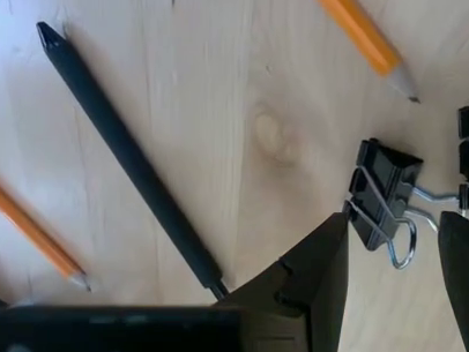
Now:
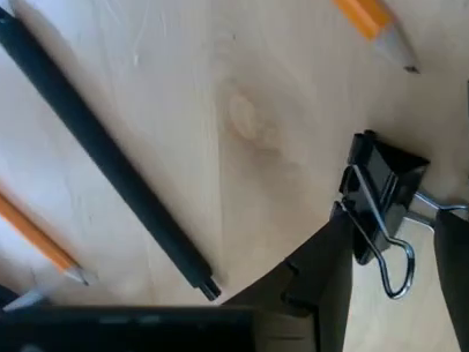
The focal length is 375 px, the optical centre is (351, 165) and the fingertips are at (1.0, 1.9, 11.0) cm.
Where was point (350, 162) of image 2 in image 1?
[358, 164]
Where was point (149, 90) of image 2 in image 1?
[183, 107]
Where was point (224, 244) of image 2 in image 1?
[237, 246]
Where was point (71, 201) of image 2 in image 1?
[83, 207]
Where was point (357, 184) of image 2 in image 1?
[364, 181]
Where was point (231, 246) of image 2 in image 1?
[243, 249]
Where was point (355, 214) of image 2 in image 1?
[362, 208]
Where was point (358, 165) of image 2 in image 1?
[365, 166]
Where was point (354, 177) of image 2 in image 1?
[361, 176]
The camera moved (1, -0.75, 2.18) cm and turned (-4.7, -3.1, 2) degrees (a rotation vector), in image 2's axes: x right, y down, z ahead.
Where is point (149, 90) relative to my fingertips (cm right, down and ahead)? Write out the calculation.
In image 1: (183, 107)
Lens distortion: small
Corrected for the turn = (183, 107) rotated by (4.7, 3.1, -2) degrees = (202, 82)
Parallax in x = 202 − 149 = 53 px
Pixels from centre = 202 − 351 = -149 px
Depth = (focal length × move right − pixels from centre × move ahead) / parallax = (375 × 1 − (-149) × 2.18) / 53 = (375 − (-324.82)) / 53 = 699.82 / 53 = 13.2 cm
Right of the camera = (x − centre x) × depth / focal length = (149 − 351) × 13.2 / 375 = -7.1 cm
Down from the camera = (y − centre y) × depth / focal length = (90 − 165) × 13.2 / 375 = -2.6 cm
From the fingertips = (right, down, depth) − fingertips = (-7.1, -2.6, 13.2) − (1.0, 1.9, 11.0) = (-8.1, -4.5, 2.2) cm
Is that point where the fingertips would close? no
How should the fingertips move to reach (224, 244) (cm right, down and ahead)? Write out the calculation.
In image 1: (237, 246)
Lens distortion: small
Corrected for the turn = (237, 246) rotated by (4.7, 3.1, -2) degrees = (263, 217)
Parallax in x = 263 − 224 = 39 px
Pixels from centre = 263 − 351 = -88 px
Depth = (focal length × move right − pixels from centre × move ahead) / parallax = (375 × 1 − (-88) × 2.18) / 39 = (375 − (-191.84)) / 39 = 566.84 / 39 = 14.5 cm
Right of the camera = (x − centre x) × depth / focal length = (224 − 351) × 14.5 / 375 = -4.9 cm
Down from the camera = (y − centre y) × depth / focal length = (244 − 165) × 14.5 / 375 = 3.1 cm
From the fingertips = (right, down, depth) − fingertips = (-4.9, 3.1, 14.5) − (1.0, 1.9, 11.0) = (-5.9, 1.2, 3.5) cm
Is that point where the fingertips would close? no
